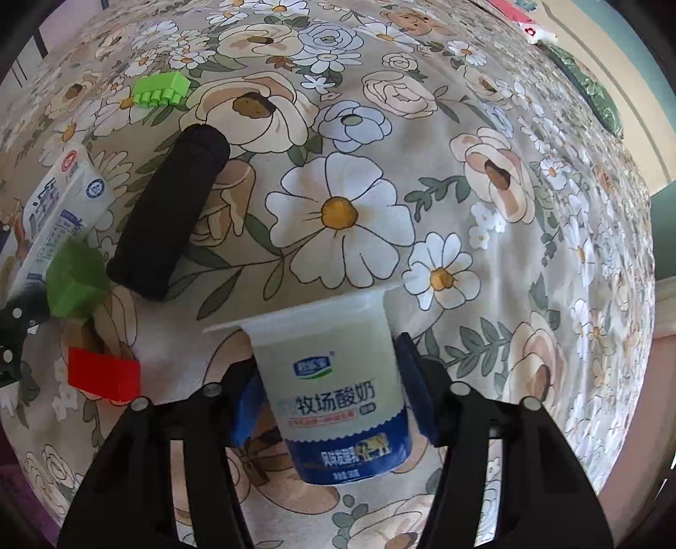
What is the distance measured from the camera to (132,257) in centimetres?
8.3

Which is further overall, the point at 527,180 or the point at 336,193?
the point at 527,180

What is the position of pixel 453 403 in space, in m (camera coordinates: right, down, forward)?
(0.038, 0.040, 0.069)

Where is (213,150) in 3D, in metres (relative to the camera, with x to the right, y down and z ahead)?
(-0.059, -0.061, 0.105)

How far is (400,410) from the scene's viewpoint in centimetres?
8.0

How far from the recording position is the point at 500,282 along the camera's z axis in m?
0.145

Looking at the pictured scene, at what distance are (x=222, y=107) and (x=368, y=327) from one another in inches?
6.44

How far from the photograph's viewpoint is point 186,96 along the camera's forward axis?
13.2cm

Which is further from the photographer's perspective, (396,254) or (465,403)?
(396,254)

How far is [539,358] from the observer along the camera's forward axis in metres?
0.138

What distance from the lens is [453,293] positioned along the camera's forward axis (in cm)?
13.6

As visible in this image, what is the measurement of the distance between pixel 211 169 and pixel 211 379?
9.8 centimetres

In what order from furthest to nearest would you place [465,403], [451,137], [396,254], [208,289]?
1. [451,137]
2. [396,254]
3. [208,289]
4. [465,403]

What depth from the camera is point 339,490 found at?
0.094m

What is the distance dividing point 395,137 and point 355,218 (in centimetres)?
7.0

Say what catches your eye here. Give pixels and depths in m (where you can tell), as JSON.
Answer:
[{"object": "yogurt cup", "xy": [338, 388], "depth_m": 0.076}, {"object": "cube", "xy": [76, 280]}, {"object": "carton", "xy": [58, 210]}, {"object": "roll", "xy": [168, 215], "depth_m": 0.091}]

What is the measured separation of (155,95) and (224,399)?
0.638 ft

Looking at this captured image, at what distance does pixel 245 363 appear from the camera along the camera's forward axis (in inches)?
3.66
